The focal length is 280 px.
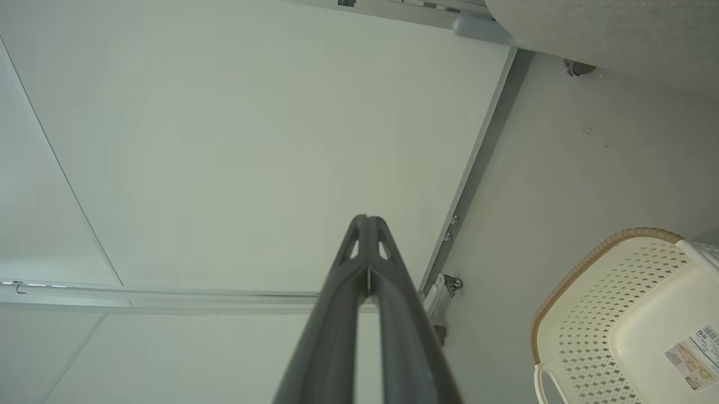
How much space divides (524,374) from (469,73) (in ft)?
2.50

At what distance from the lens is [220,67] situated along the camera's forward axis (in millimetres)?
640

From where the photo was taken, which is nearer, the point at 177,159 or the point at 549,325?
the point at 549,325

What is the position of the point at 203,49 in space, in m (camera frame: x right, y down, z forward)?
(-0.355, -0.346, 0.616)

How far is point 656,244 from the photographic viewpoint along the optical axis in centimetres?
31.9

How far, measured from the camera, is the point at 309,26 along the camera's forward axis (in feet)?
2.00

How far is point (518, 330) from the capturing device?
2.268 feet

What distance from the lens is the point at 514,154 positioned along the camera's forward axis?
0.73 meters

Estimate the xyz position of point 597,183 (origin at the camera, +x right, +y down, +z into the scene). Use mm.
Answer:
(449, -34, 504)

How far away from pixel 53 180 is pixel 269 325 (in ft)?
2.56

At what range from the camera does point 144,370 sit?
0.77 metres

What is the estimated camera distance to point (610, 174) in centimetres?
48.1

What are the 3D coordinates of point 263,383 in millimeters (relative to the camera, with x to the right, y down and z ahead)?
(-273, 524, 778)

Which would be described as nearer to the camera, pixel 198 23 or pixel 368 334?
pixel 198 23

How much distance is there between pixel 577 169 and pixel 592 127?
0.273 feet

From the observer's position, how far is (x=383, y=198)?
884 mm

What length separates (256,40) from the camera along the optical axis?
61.7 cm

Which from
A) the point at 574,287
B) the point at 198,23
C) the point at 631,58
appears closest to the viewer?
the point at 631,58

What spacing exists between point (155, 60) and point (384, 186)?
2.169 ft

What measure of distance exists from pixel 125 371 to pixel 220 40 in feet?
3.10

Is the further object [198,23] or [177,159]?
[177,159]

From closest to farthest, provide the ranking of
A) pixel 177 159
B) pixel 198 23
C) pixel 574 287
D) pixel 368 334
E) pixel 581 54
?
pixel 581 54, pixel 574 287, pixel 198 23, pixel 177 159, pixel 368 334

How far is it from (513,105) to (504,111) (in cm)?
3.1
